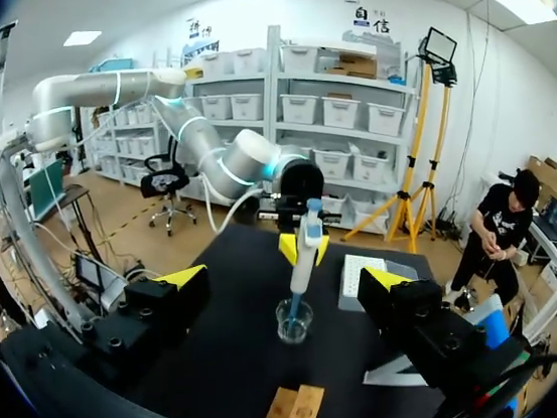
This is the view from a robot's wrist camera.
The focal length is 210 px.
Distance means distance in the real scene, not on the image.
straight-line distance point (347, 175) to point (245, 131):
1.4 m
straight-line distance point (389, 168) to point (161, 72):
2.1 m
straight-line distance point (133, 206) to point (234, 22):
2.5 m
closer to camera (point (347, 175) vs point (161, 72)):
point (161, 72)
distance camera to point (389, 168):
1.9 m
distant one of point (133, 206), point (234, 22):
point (133, 206)
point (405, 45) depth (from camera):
1.3 m
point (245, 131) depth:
0.5 m
